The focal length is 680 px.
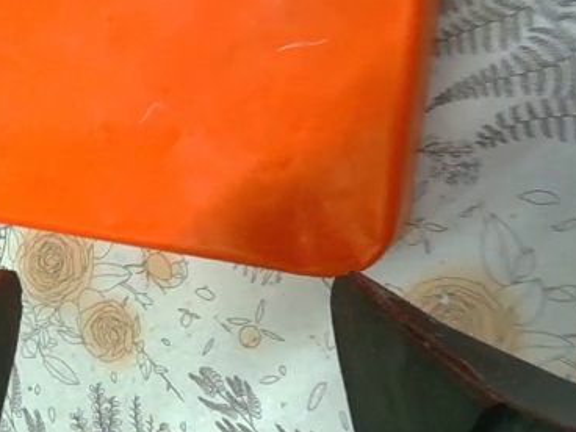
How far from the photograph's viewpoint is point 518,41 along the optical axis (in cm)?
26.5

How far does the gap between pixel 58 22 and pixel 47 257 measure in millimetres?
128

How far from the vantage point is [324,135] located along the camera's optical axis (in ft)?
0.69

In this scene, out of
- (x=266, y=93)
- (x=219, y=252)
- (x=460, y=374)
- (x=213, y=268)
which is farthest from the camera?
(x=213, y=268)

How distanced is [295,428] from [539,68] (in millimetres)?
165

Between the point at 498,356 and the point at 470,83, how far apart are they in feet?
0.60

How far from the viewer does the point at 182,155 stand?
0.727 feet

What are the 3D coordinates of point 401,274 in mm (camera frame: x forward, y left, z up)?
(270, -42, -22)

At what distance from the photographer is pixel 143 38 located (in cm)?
21.0

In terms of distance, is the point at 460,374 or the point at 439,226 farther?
the point at 439,226

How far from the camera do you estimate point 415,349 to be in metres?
0.10

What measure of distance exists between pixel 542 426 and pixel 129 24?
0.582ft

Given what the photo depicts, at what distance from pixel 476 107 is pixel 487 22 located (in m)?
0.03

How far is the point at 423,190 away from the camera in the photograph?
0.27 metres

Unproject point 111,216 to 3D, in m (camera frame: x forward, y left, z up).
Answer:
(0.236, 0.063, 0.000)

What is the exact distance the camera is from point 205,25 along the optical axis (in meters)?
0.20

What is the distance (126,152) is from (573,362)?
17.3 centimetres

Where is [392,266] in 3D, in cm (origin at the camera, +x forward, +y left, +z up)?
(27.1, -3.9, -1.9)

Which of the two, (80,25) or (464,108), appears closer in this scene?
(80,25)

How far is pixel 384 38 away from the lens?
19.6cm

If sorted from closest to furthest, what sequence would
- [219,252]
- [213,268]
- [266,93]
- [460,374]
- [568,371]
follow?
1. [460,374]
2. [266,93]
3. [219,252]
4. [568,371]
5. [213,268]

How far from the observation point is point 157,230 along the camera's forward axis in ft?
0.77

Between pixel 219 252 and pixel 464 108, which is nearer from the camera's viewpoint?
pixel 219 252
